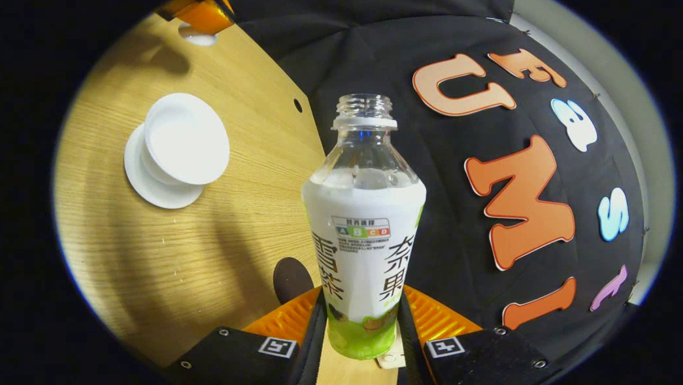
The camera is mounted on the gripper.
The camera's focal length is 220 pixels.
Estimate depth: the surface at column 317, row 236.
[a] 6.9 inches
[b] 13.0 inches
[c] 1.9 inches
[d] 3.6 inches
d

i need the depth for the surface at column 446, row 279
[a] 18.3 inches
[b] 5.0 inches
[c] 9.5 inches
a

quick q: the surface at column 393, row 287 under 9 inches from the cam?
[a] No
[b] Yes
b

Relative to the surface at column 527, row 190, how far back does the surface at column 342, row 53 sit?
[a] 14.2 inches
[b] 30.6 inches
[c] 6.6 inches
c

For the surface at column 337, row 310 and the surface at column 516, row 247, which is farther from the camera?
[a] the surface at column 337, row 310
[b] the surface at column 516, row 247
b

